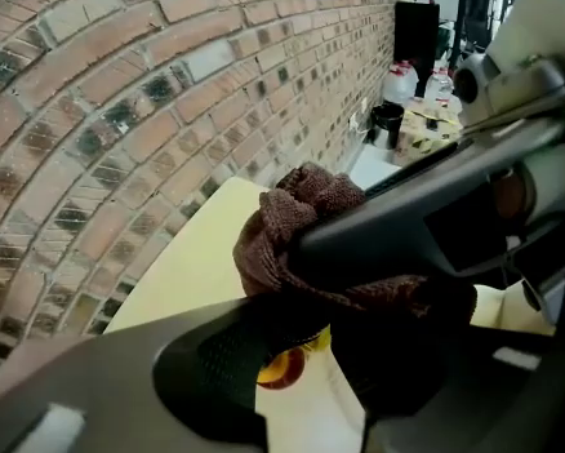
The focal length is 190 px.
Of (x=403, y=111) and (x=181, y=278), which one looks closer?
(x=181, y=278)

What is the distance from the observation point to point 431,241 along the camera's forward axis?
0.044 metres

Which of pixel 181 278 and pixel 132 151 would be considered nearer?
pixel 132 151

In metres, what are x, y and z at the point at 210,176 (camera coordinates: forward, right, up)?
(0.444, -0.173, 0.118)

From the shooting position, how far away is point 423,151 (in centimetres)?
103.2

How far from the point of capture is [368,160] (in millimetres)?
1353

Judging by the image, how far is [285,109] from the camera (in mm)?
545

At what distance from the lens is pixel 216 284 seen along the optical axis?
13.36 inches

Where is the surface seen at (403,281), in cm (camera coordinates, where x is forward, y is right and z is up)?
(5.5, 3.8, -1.8)

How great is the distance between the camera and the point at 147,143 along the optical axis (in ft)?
0.971

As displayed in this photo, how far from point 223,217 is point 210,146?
0.164 m

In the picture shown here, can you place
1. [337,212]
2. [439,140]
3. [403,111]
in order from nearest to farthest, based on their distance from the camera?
[337,212]
[439,140]
[403,111]

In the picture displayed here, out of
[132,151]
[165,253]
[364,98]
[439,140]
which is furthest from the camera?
[364,98]

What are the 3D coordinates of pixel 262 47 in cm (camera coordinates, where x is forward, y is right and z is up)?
(37.0, -5.9, 44.7)

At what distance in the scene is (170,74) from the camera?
0.263m

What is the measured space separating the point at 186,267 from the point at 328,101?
81.5cm

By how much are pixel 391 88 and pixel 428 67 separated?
63.4 centimetres

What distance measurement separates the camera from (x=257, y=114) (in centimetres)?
47.0

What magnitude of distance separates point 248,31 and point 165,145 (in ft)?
1.065

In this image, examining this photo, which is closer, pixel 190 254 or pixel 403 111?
pixel 190 254

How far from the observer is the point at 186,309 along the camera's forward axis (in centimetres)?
32.8

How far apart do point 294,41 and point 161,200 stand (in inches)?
22.69

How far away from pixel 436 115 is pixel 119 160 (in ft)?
5.771
